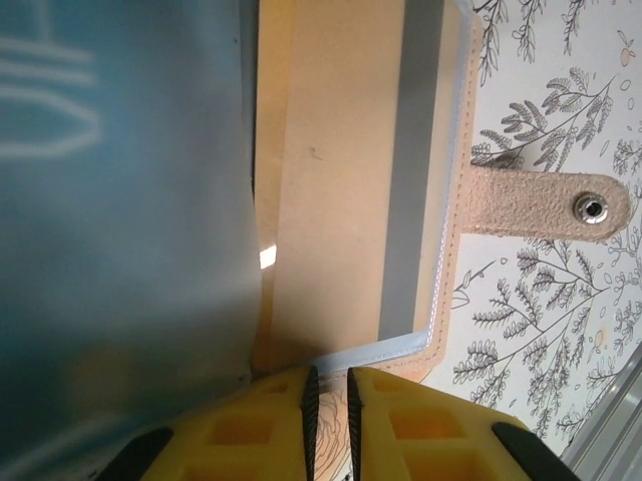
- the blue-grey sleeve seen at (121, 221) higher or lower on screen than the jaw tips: higher
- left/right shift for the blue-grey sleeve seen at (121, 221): left by 3.8 cm
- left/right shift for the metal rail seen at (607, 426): right by 15.5 cm
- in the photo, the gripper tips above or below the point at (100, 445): above
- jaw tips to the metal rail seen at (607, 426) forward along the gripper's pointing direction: 7.9 cm
